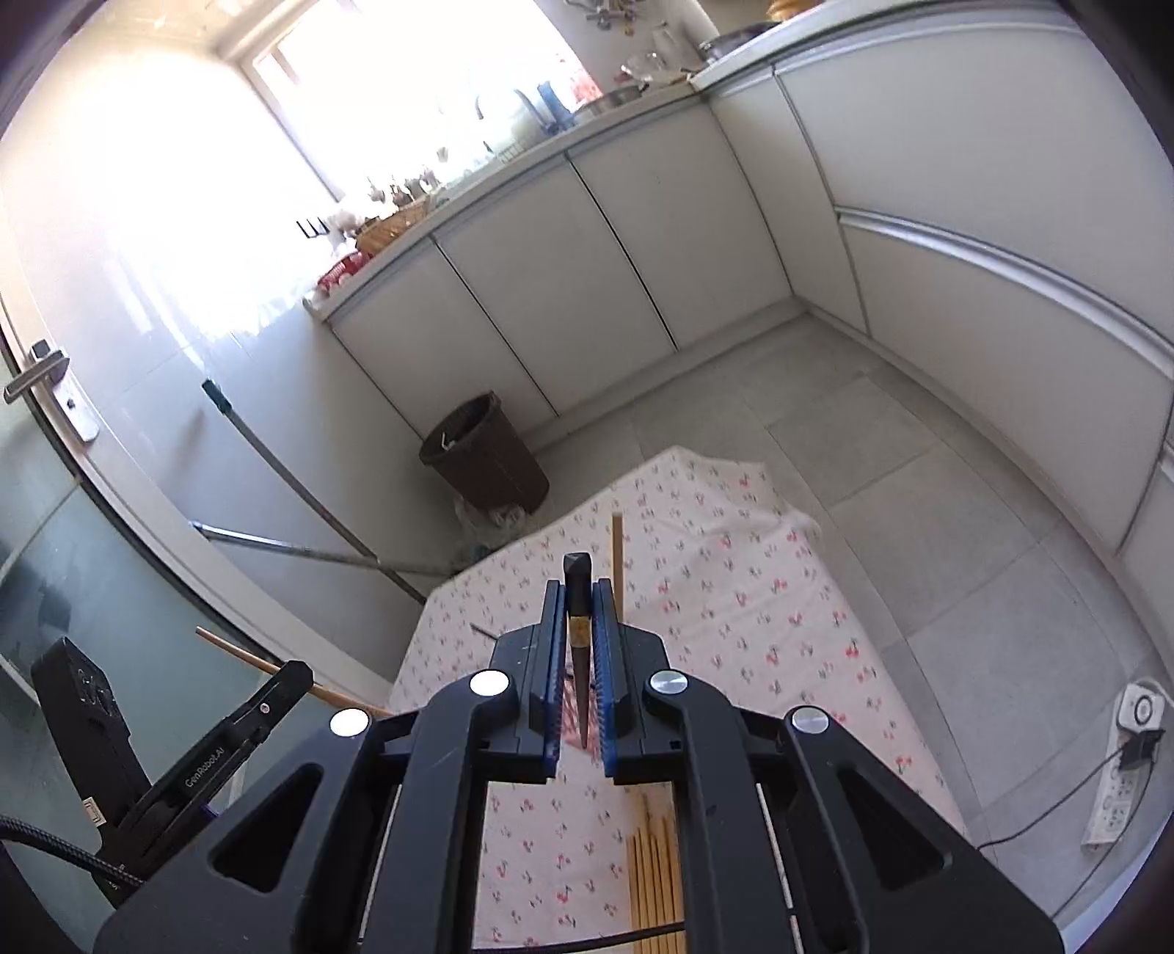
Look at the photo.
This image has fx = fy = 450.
brown bin (x, y) = <489, 459>
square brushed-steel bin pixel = not in frame
